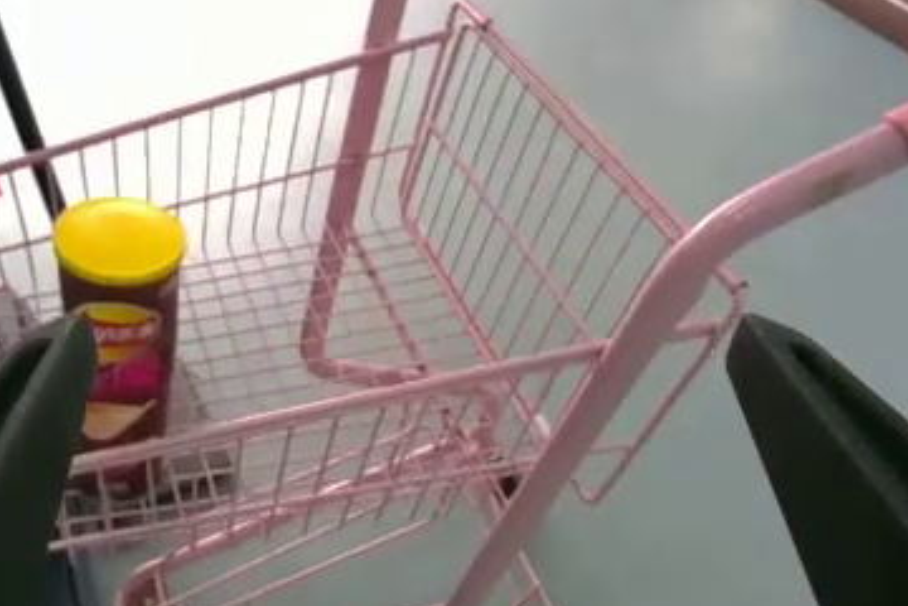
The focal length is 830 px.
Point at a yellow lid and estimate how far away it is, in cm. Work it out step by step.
Position in the image: (122, 238)
Edges: (54, 242), (185, 242)
Span in the image = 185 - 54 = 131 px
Physical span ~ 6.8 cm
Depth = focal length * physical span / span in the image = 830 * 6.8 / 131 = 43.1 cm
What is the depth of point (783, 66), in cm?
215.5
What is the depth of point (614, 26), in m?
2.302
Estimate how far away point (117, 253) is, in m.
0.441
